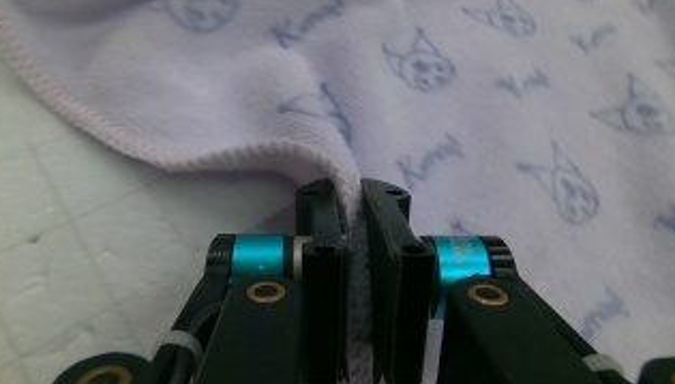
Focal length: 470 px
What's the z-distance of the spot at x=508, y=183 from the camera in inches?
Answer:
Roughly 5.1 inches.
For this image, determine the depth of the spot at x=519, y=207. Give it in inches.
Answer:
Roughly 4.9 inches.
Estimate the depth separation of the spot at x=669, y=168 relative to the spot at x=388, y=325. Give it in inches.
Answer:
Roughly 3.0 inches.
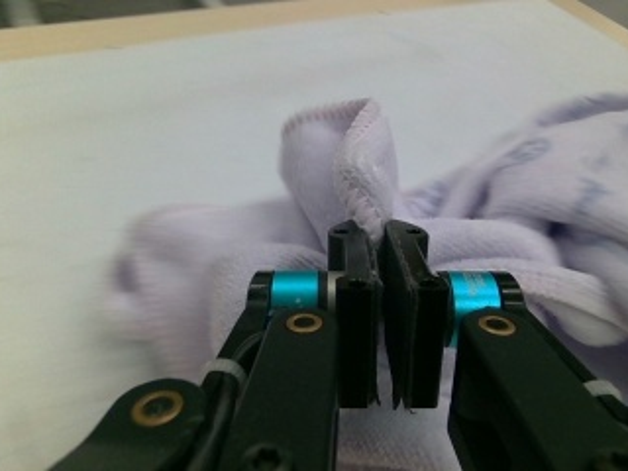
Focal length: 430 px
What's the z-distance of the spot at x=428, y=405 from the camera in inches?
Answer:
Roughly 3.2 inches.
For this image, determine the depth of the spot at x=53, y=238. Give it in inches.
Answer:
Roughly 6.7 inches.
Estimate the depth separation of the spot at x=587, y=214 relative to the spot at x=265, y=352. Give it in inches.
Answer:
Roughly 2.7 inches.
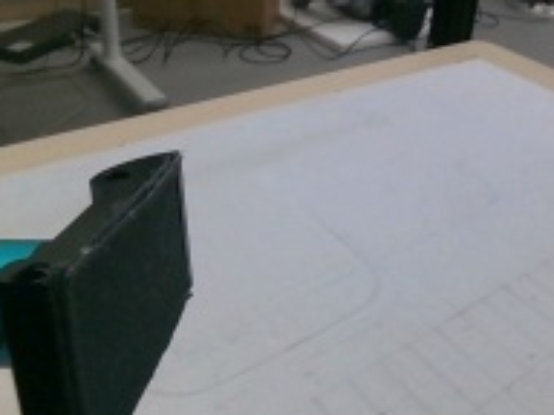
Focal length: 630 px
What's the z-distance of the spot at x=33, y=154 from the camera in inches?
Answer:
Roughly 19.5 inches.
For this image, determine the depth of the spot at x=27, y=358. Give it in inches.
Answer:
Roughly 2.8 inches.
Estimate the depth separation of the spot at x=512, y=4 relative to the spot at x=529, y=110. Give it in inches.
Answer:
Roughly 96.8 inches.
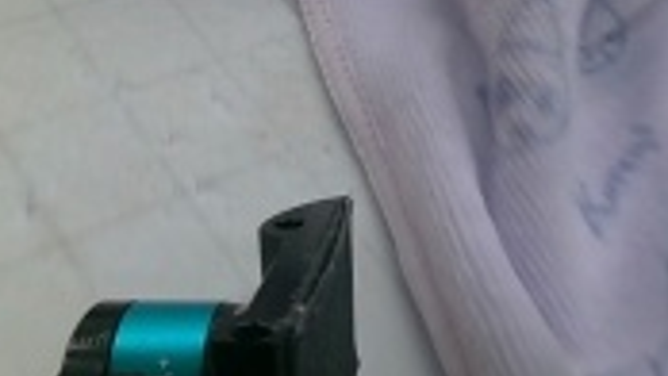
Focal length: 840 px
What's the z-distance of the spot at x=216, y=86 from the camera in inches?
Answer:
Roughly 6.0 inches.
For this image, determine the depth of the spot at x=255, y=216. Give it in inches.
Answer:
Roughly 5.3 inches.
